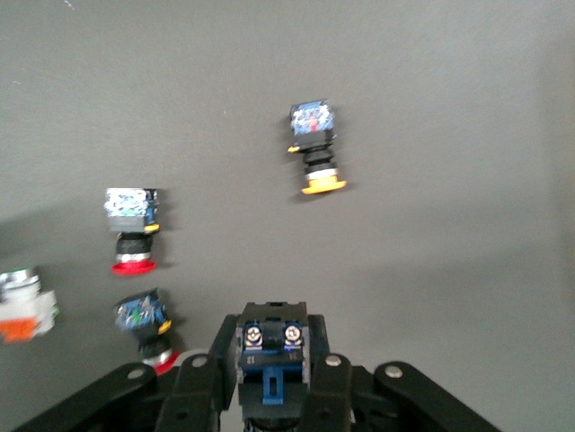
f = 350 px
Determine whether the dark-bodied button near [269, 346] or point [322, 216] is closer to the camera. The dark-bodied button near [269, 346]
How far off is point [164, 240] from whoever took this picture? Approx. 13.3 inches
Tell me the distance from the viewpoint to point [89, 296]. Approx. 13.5 inches
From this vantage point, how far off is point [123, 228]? Approx. 12.0 inches
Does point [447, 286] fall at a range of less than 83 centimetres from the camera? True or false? True
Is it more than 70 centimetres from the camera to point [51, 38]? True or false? False
